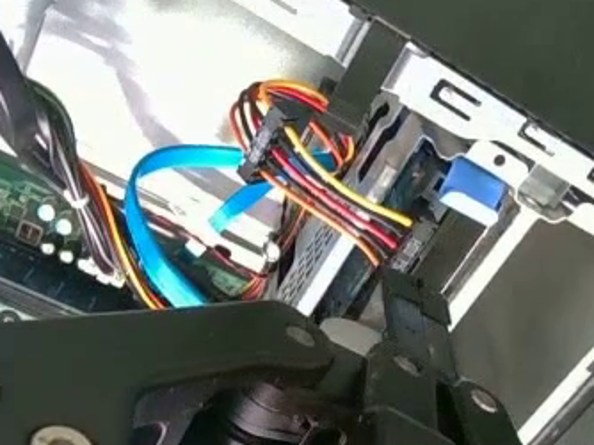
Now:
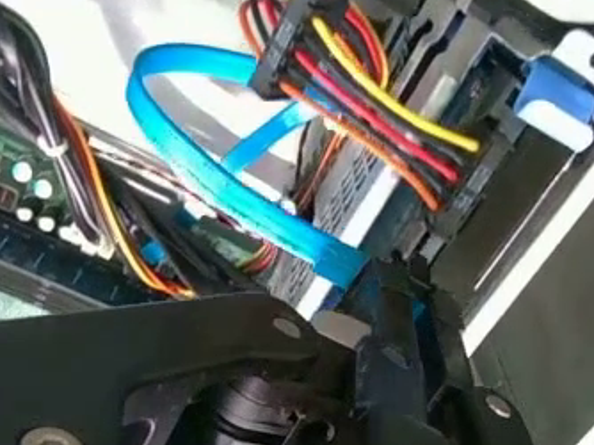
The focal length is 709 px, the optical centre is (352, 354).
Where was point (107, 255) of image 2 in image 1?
[119, 284]
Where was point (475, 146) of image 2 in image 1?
[409, 223]
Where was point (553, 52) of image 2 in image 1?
[466, 154]
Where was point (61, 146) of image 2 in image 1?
[83, 199]
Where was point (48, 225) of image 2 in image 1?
[68, 257]
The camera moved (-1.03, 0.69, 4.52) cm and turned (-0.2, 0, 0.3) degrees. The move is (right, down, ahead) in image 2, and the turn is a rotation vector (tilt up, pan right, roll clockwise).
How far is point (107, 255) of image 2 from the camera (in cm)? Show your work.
Match in image 1: (119, 284)
Lens distortion: small
Corrected for the turn = (119, 284) rotated by (0.2, 0, -0.3) degrees = (119, 283)
Shift in y = 283 − 255 = 28 px
Pixels from centre = 283 − 354 = -71 px
Depth = (focal length × move down − pixels from centre × move ahead) / shift = (709 × 0.69 − (-71) × 4.52) / 28 = (489.21 − (-320.92)) / 28 = 810.13 / 28 = 28.9 cm
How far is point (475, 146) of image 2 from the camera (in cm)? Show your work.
Match in image 1: (409, 223)
Lens distortion: small
Corrected for the turn = (409, 223) rotated by (0.2, 0, -0.3) degrees = (408, 220)
Shift in y = 220 − 146 = 74 px
Pixels from centre = 220 − 354 = -134 px
Depth = (focal length × move down − pixels from centre × move ahead) / shift = (709 × 0.69 − (-134) × 4.52) / 74 = (489.21 − (-605.68)) / 74 = 1094.89 / 74 = 14.8 cm
